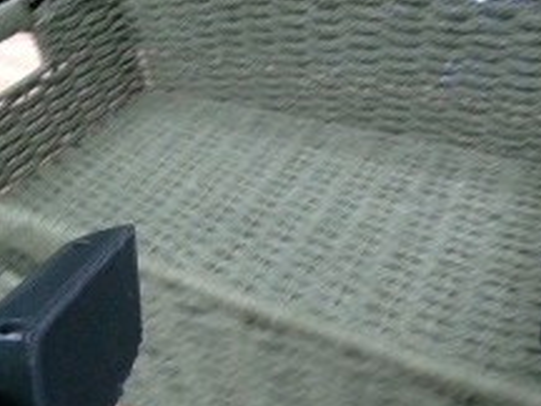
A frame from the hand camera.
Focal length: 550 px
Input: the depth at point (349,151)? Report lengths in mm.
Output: around 393 mm
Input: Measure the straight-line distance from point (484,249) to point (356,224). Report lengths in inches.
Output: around 3.0 in
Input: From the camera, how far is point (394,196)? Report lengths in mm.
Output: around 351 mm
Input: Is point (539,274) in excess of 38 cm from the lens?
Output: no
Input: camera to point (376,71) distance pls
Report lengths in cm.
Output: around 37.4 cm
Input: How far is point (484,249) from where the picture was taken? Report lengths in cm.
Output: around 30.7 cm
